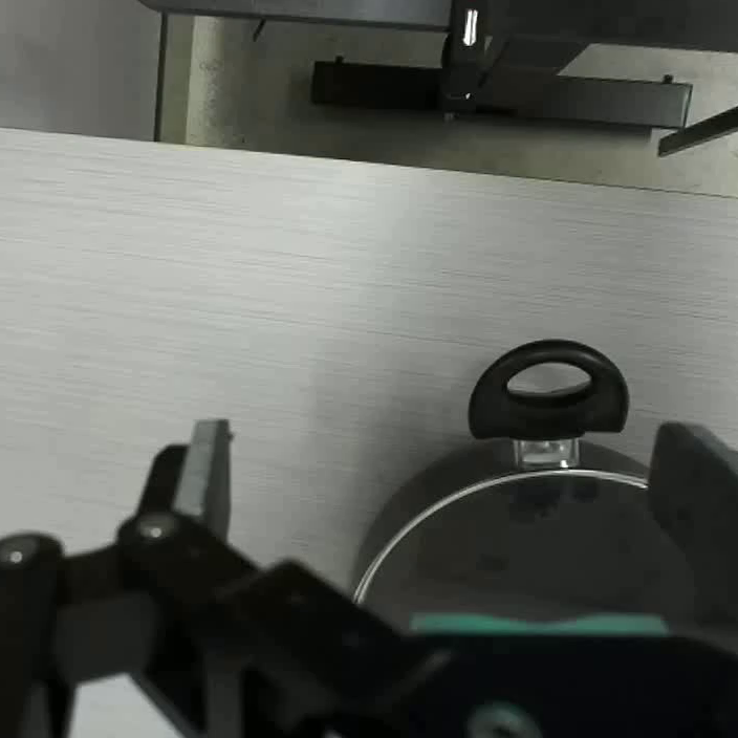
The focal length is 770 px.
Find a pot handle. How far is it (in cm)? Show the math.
Location: (559, 414)
Endpoints: (473, 389), (627, 389)
Apparent span = 627 - 473 = 154 px
Physical span ~ 8.3 cm
Distance from the camera = focal length * physical span / apparent span = 770 * 8.3 / 154 = 41.5 cm
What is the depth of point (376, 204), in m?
0.513
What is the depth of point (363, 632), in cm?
8.9
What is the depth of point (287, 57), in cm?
148.2
